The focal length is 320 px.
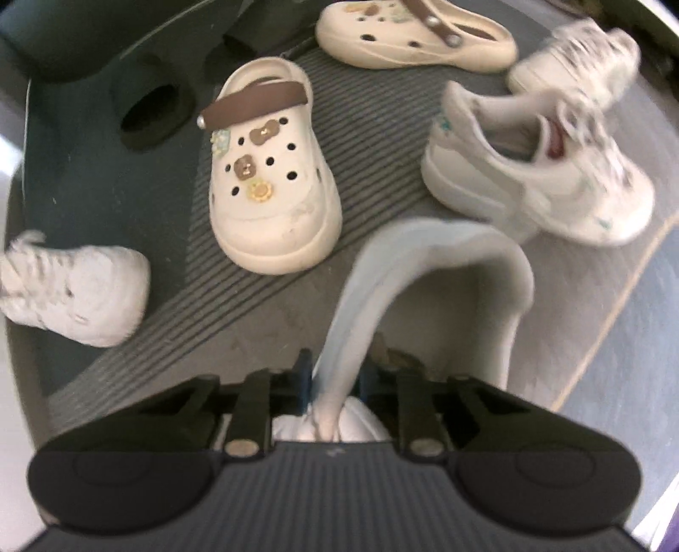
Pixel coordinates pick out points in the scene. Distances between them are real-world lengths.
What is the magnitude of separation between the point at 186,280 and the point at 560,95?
368 mm

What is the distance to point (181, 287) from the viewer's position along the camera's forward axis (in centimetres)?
27.9

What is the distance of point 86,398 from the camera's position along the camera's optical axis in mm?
266

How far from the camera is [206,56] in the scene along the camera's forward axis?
0.365 metres

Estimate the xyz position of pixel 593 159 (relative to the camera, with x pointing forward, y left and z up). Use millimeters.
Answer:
(159, -186, 91)

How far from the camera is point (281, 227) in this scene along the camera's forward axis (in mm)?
211

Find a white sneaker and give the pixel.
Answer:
[429, 306]

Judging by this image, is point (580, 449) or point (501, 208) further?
point (501, 208)

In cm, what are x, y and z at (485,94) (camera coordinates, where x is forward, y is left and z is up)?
(29.0, -17.3, 22.2)

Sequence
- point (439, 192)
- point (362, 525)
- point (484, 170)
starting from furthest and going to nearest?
point (439, 192) → point (484, 170) → point (362, 525)

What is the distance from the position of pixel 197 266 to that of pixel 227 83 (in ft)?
0.650

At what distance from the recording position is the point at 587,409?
0.204m

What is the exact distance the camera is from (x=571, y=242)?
0.242 meters

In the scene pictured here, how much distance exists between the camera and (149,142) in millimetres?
321

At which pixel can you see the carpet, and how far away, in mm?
(178, 339), 268 mm

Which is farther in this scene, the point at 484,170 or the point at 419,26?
the point at 419,26

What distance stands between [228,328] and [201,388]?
0.191 meters

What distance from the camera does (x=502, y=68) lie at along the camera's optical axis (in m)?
0.281

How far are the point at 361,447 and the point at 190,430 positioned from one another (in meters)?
0.040

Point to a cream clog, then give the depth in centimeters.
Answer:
[271,187], 21.3 centimeters
